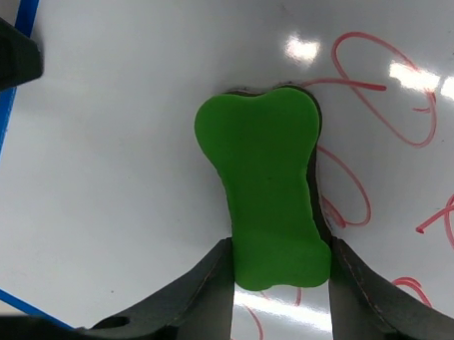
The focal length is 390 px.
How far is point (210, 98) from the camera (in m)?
0.137
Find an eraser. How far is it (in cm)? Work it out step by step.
Pixel: (259, 184)
Endpoints: (255, 93), (271, 287)
Span in pixels = √((271 − 255)² + (287 − 93)²) = 195 px
Physical span ≈ 7.7 cm
Distance = focal length × physical span / span in pixels = 390 × 7.7 / 195 = 15.4 cm
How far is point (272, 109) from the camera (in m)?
0.137
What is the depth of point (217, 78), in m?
0.149
